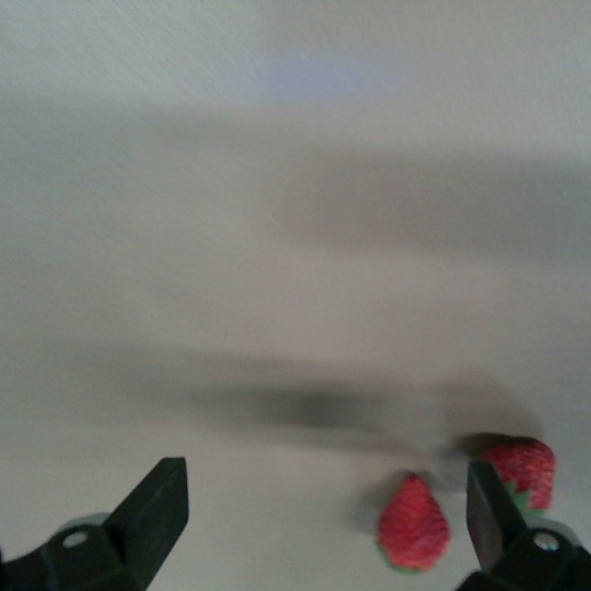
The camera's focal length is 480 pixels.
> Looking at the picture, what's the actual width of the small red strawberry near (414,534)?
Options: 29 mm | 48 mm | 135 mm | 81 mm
29 mm
